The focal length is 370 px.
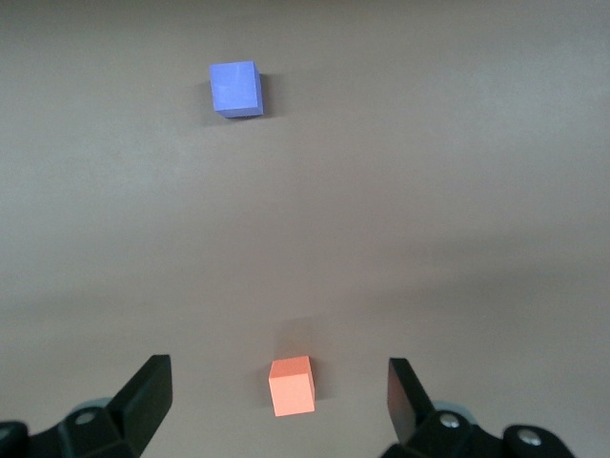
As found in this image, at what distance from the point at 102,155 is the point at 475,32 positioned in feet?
1.920

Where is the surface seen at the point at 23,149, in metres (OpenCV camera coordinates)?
(-0.435, -0.124, 0.560)

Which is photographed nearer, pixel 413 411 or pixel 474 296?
pixel 413 411

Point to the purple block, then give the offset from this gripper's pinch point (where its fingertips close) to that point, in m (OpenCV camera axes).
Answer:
[234,89], offset (-0.086, -0.249, 0.329)

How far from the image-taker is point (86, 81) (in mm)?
545

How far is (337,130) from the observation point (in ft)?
1.818

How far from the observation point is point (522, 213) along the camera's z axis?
0.571 m

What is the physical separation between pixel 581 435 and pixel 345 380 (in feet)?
1.369

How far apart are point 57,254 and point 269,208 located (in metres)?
0.348

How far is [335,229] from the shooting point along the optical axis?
57.6cm

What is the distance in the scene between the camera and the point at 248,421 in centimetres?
62.6

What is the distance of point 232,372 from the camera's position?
2.010 ft

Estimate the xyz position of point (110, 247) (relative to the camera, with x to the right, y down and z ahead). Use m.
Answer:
(-0.313, 0.027, 0.582)

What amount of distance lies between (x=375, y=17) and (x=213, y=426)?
70.1 centimetres

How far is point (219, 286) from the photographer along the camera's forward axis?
0.591 m

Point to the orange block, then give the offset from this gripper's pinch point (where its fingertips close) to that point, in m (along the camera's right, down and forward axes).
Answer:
(292, 385), offset (-0.012, 0.175, 0.392)

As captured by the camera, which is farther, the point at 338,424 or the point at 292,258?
the point at 338,424

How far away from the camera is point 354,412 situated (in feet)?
2.042
